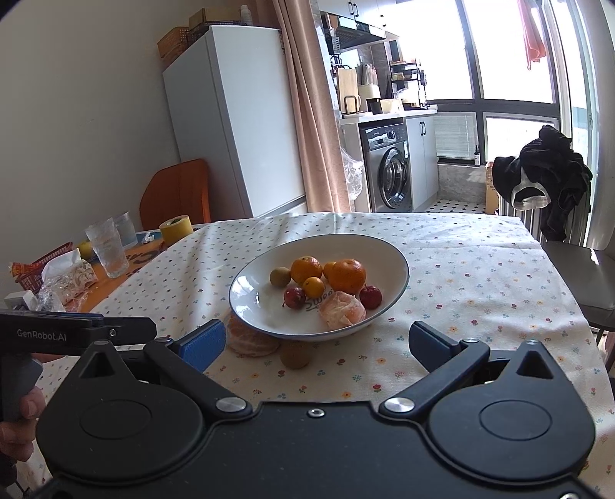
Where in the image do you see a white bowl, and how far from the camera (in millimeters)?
[388,253], 347 millimeters

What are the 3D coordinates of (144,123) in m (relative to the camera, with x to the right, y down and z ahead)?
(-0.884, -0.670, 1.171)

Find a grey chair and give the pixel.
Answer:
(584,276)

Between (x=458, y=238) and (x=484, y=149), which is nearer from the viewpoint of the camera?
(x=458, y=238)

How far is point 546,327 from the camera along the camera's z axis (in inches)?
8.44

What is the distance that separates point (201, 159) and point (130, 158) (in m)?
0.42

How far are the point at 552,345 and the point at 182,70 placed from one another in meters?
1.52

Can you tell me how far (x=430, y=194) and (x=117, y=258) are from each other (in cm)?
258.3

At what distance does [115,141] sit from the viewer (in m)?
1.08

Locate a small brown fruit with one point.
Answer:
[295,355]

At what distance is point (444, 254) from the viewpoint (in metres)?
0.38

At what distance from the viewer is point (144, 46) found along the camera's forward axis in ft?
3.34

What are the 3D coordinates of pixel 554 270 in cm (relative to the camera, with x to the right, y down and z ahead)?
(32.3, 2.4, 28.8)

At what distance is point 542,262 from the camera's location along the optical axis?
308 millimetres

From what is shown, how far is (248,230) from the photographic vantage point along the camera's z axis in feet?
2.03

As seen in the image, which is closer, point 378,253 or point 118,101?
point 378,253

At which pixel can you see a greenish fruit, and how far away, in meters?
[280, 277], 0.364 meters

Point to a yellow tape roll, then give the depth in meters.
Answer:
[176, 229], 0.619 meters

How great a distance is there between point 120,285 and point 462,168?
2857 millimetres

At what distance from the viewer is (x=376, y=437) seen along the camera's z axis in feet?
0.15

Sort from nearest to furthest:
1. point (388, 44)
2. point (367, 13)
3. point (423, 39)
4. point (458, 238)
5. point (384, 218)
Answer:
point (458, 238) < point (384, 218) < point (367, 13) < point (423, 39) < point (388, 44)

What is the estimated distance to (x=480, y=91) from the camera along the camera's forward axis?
79.07 inches
